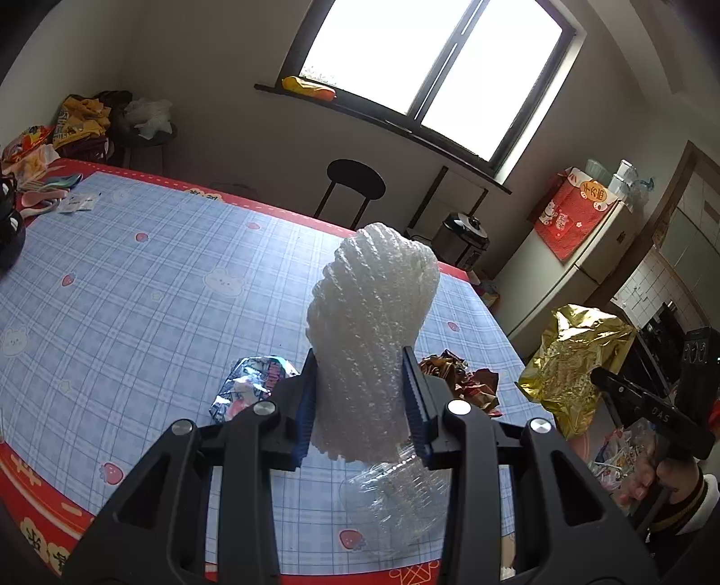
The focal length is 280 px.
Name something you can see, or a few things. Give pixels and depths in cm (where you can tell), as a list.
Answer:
- clear plastic tray (400, 504)
- white bubble-wrap wad (373, 324): 10.3 cm

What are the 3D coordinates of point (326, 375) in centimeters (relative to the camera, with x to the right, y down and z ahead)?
(-1.2, 3.2, 9.8)

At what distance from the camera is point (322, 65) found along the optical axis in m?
0.998

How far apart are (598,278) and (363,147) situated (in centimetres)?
171.5

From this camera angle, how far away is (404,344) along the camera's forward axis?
10.8cm

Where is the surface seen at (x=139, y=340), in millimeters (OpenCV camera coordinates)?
(-272, 64, 257)

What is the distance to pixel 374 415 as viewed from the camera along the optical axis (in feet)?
0.311

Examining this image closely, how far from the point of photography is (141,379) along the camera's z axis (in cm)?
22.9

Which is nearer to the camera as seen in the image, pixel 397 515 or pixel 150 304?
pixel 397 515

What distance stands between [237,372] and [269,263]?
8.87 inches

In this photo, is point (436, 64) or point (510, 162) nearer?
point (436, 64)

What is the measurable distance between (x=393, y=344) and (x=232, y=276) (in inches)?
14.45

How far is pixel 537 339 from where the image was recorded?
67.81 inches

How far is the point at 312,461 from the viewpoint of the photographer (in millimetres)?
258

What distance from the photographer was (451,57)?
40.01 inches

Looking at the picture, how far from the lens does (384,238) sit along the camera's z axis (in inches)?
4.83

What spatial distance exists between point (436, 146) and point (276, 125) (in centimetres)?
80.9

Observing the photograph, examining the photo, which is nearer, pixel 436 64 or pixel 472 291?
pixel 472 291
